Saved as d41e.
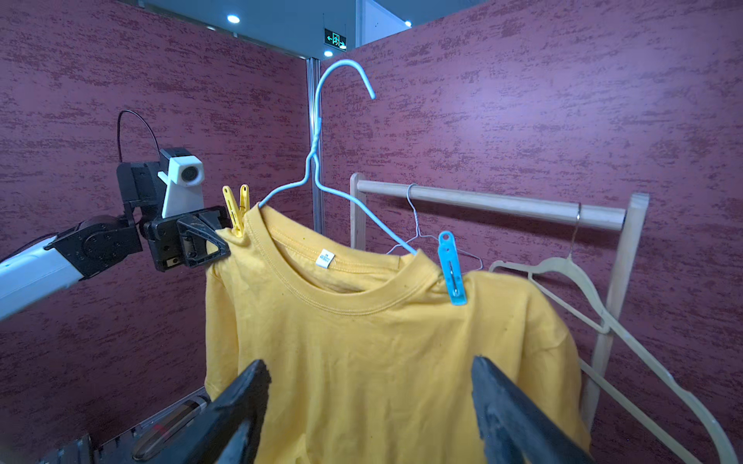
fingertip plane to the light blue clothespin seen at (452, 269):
0.111 meters
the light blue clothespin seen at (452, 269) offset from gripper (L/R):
0.067 meters right
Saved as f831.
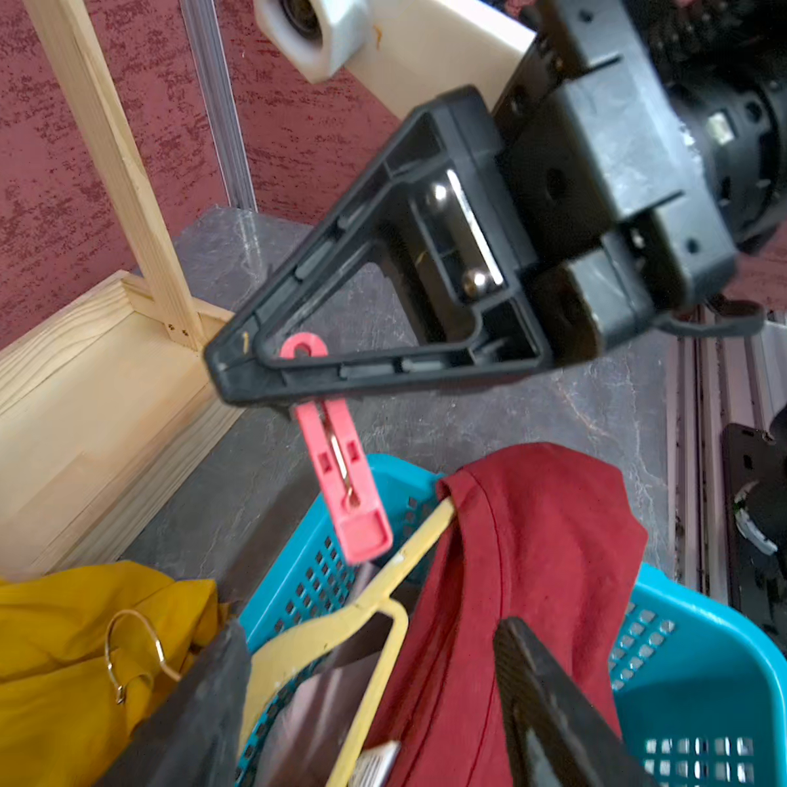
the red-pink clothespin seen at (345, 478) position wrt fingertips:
0.007 meters left, then 0.020 meters up, then 0.027 meters forward
